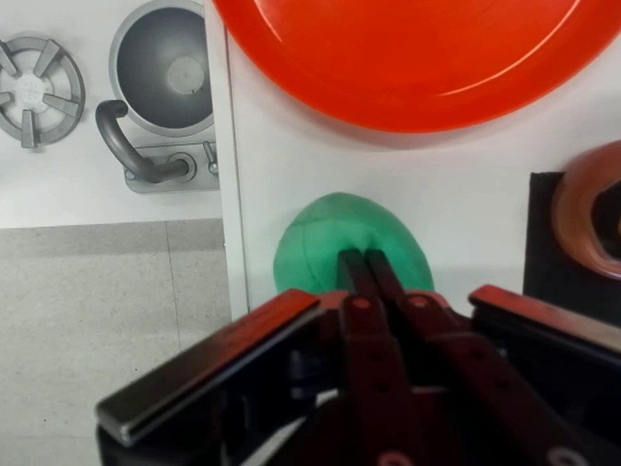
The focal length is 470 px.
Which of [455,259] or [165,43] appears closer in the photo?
[455,259]

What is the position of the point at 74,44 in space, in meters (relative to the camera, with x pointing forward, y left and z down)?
(0.567, 0.290, -0.231)

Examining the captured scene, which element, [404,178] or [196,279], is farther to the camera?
[196,279]

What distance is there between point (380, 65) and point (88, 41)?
1.633 ft

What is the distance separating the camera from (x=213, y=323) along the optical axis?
110.5cm

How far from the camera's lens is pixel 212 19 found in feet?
0.69

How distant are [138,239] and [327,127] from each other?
3.097ft

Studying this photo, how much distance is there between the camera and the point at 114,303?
43.41 inches

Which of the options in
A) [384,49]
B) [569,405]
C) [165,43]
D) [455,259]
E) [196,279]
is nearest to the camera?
[569,405]

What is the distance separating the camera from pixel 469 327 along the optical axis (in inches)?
4.92

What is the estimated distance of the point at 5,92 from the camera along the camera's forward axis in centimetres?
56.9

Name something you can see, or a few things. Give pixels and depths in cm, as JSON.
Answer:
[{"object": "plate", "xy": [425, 71], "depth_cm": 20.7}]

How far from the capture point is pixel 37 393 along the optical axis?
1.16 meters

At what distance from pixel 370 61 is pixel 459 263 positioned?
100mm

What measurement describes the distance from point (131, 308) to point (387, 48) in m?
1.04

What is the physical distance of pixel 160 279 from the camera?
3.565 ft

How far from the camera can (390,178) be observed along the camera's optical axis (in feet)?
0.72

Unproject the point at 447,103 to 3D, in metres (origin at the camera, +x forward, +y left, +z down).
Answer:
(0.202, -0.057, -0.054)
